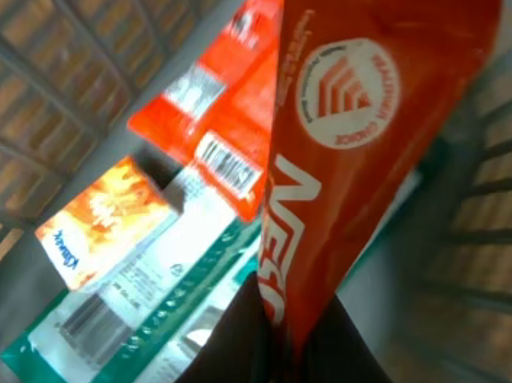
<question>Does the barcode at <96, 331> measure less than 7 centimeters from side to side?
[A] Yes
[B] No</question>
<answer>A</answer>
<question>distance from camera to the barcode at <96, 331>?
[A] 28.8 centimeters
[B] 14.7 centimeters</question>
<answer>A</answer>
